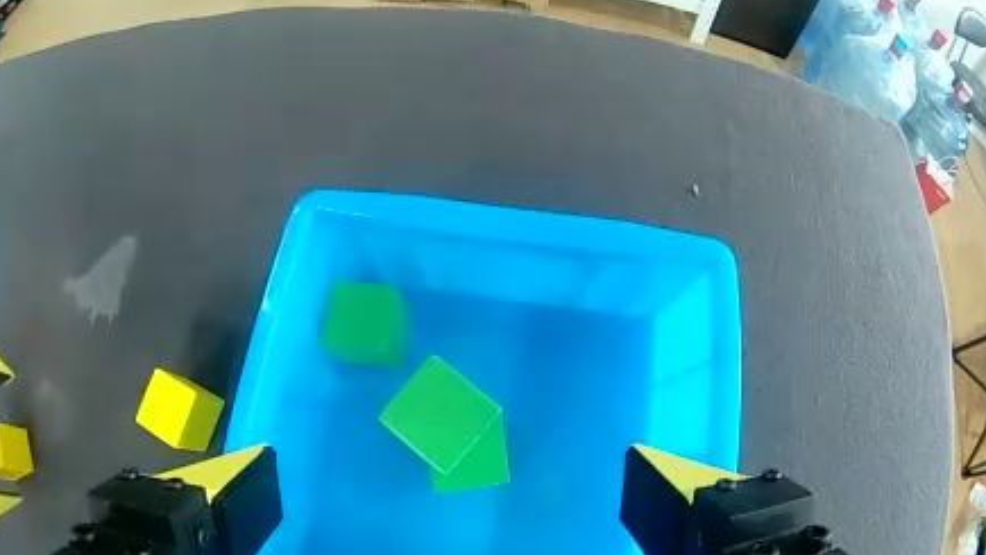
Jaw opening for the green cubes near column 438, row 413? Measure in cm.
3.0 cm
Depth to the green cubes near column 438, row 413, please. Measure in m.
0.149 m
